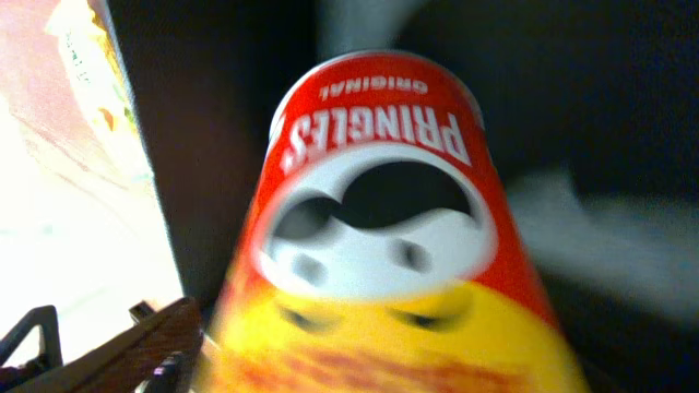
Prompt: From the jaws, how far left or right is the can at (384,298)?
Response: right 0.7 centimetres

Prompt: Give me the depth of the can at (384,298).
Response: 5.8 centimetres

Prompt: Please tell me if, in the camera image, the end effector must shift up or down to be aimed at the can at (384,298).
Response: up

